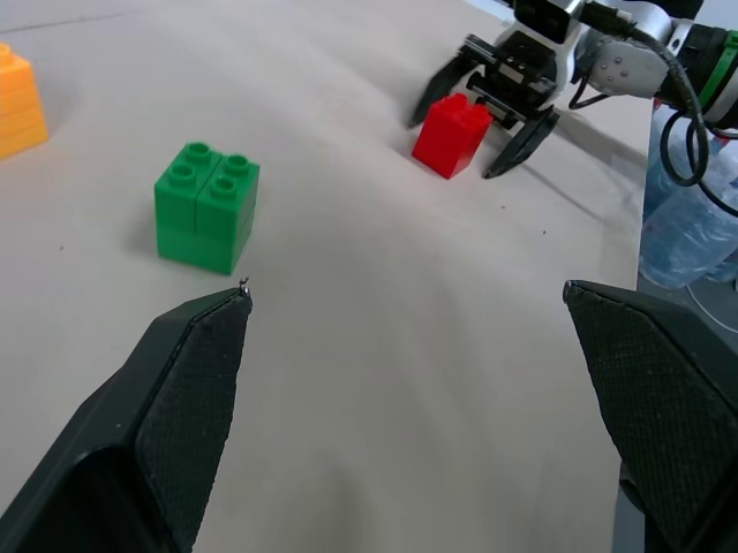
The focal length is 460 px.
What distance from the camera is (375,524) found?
14.5 cm

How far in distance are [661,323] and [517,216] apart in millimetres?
230

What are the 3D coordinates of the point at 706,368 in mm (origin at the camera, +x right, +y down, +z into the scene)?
(47, 13, 63)

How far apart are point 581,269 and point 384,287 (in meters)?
0.133

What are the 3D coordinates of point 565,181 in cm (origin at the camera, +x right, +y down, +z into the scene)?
(14.8, -7.1, 34.3)

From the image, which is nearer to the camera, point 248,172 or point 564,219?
point 248,172

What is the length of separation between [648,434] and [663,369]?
0.038 feet

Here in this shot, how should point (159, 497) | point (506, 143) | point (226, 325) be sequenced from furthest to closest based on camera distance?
point (506, 143)
point (226, 325)
point (159, 497)

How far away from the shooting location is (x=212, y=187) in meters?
0.169

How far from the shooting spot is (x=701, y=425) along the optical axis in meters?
0.061

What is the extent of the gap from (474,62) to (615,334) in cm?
32.1

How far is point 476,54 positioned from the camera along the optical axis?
339 mm

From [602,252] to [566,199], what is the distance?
0.170ft

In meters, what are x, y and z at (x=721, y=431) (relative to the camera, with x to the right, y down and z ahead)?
(0.046, 0.020, 0.059)

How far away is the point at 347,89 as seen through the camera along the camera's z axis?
34.5cm

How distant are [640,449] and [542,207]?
256mm

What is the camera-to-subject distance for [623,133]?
44.4cm

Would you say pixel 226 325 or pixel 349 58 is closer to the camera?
pixel 226 325

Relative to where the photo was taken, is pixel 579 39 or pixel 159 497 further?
pixel 579 39

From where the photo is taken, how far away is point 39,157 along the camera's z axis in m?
0.215

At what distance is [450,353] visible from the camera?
201 mm

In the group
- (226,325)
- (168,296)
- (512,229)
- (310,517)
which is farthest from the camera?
(512,229)

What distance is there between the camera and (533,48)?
0.314 metres
